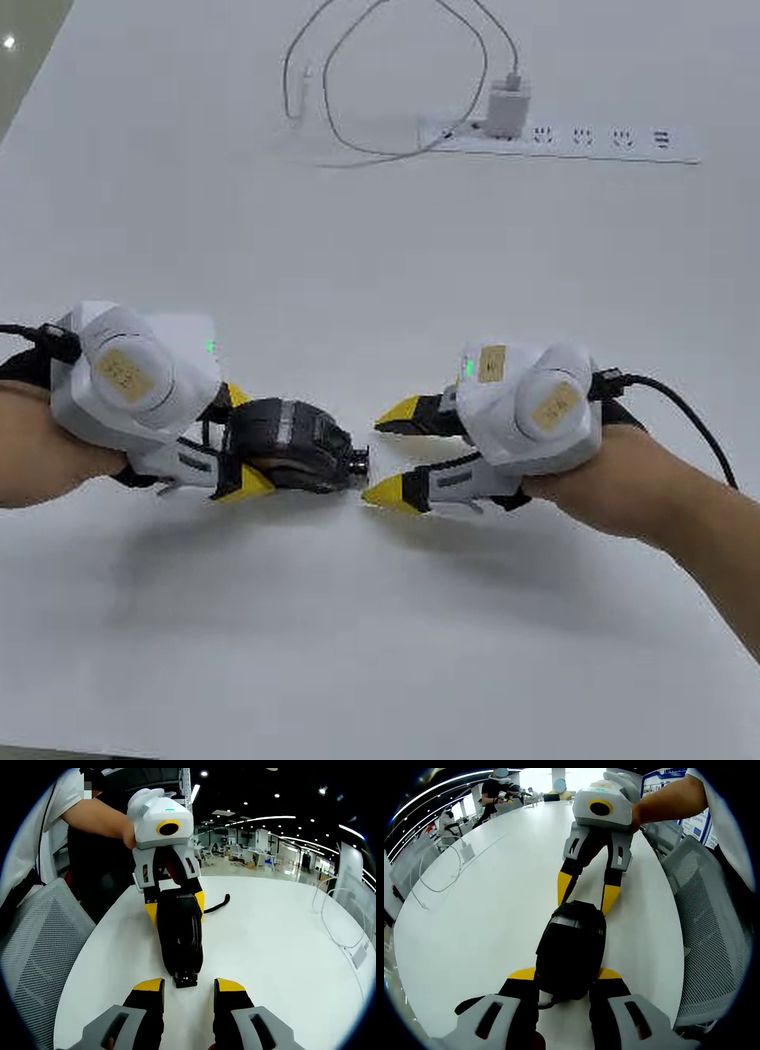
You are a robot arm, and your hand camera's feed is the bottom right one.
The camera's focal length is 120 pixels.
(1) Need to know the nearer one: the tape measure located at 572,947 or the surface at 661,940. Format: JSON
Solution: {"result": "tape measure located at 572,947"}
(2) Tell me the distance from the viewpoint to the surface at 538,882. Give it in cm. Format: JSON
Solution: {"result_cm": 22.9}
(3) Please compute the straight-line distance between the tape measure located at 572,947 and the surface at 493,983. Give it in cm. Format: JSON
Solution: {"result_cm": 14.4}
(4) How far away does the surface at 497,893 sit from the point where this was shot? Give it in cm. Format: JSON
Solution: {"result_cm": 21.4}
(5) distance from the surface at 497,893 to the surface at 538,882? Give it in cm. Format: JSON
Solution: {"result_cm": 8.6}
